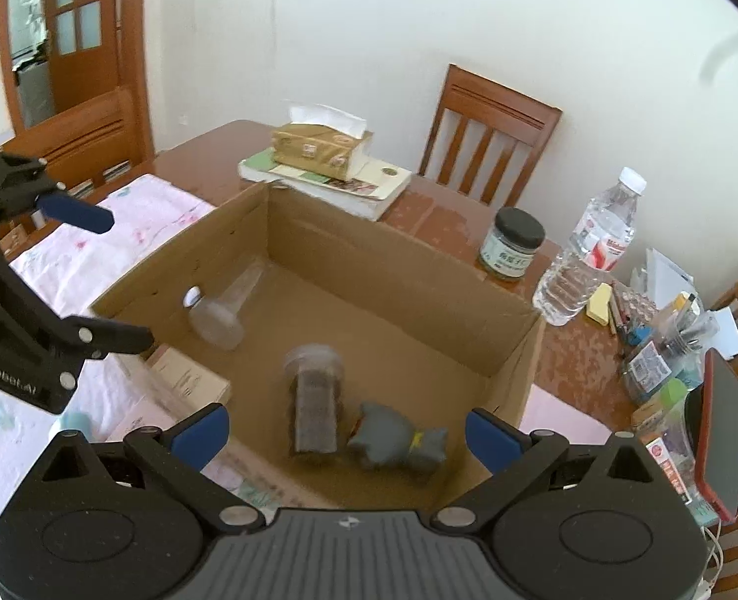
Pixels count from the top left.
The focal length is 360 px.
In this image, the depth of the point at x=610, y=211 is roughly 329 mm.
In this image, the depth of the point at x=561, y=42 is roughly 794 mm.
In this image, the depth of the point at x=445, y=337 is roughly 354 mm.
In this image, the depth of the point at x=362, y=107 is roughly 1248 mm.
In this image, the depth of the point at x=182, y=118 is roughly 1682 mm.
